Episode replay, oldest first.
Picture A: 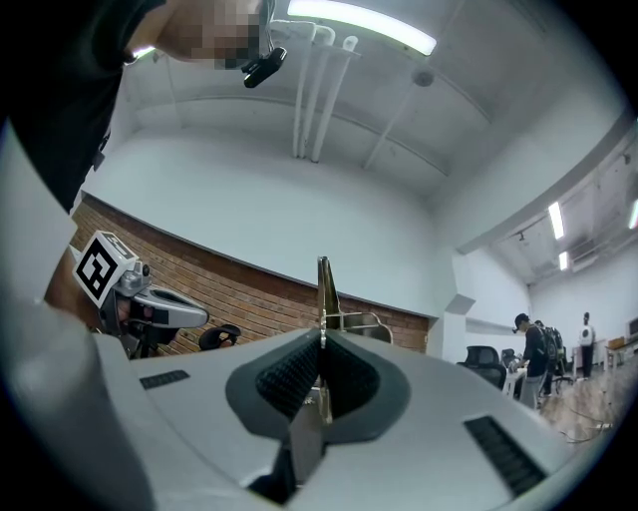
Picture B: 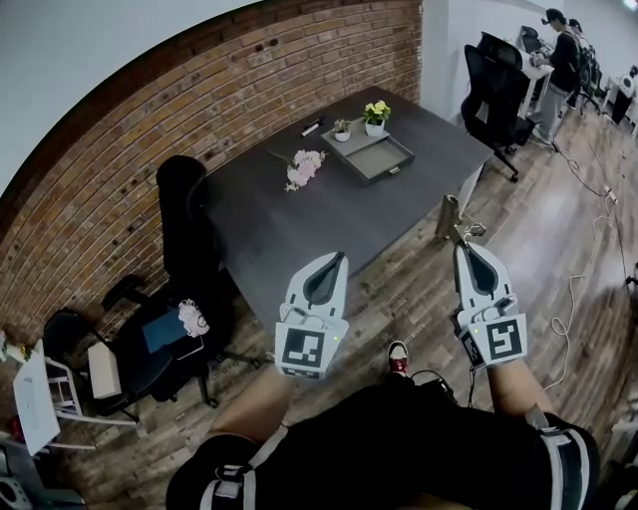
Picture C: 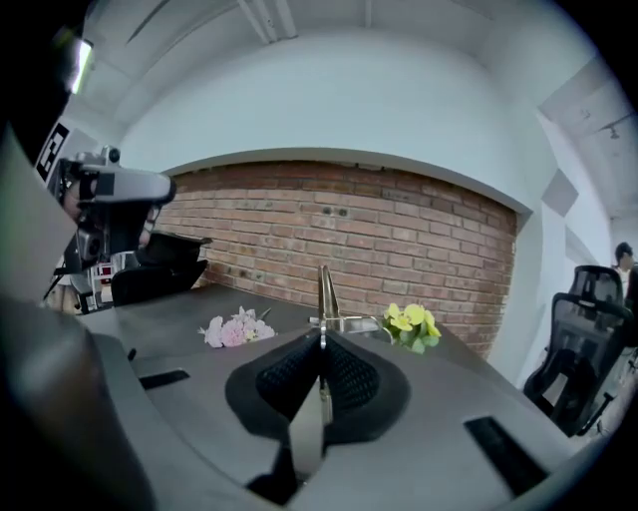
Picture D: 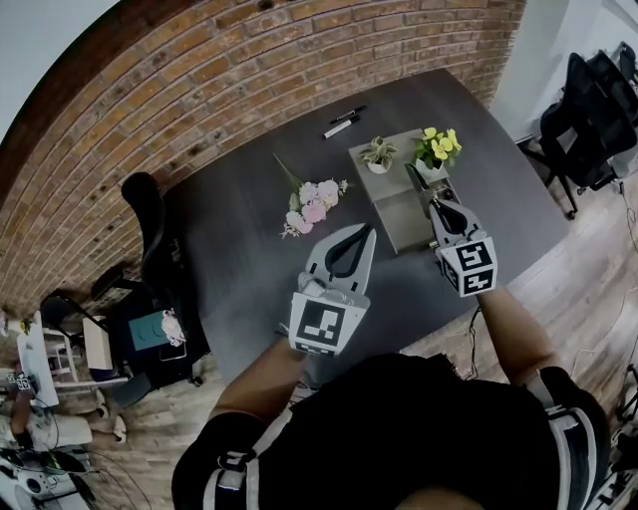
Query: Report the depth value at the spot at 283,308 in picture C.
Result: 61.6 centimetres or so.
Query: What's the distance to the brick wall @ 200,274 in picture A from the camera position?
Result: The camera is 98.8 centimetres from the brick wall @ 200,274 in picture A.
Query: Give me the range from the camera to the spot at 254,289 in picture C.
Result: Somewhere near 72.0 centimetres.
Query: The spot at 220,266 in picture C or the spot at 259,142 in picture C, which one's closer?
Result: The spot at 259,142 in picture C is closer to the camera.
